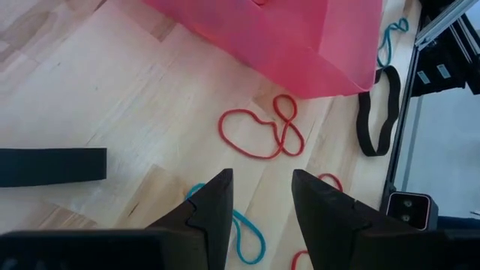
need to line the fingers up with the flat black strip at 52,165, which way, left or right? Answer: Left
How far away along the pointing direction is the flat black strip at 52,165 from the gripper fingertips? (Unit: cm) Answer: 1.7 cm
